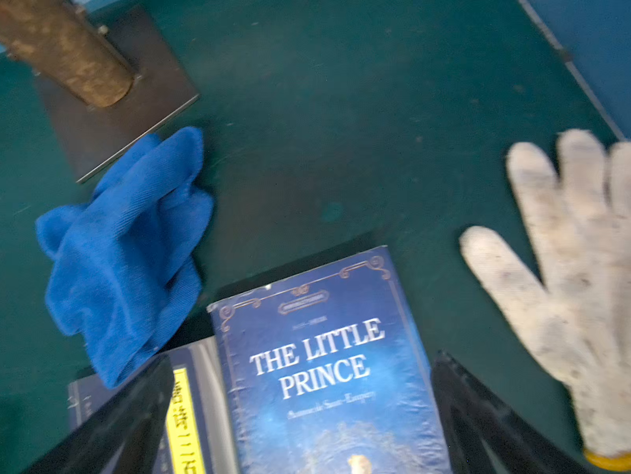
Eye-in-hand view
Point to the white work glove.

[593, 267]

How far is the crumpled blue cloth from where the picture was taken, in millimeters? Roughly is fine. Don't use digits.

one hundred seventy-seven millimetres

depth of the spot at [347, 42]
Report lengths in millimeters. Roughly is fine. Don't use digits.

two hundred sixty-seven millimetres

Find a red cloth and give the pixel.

not found

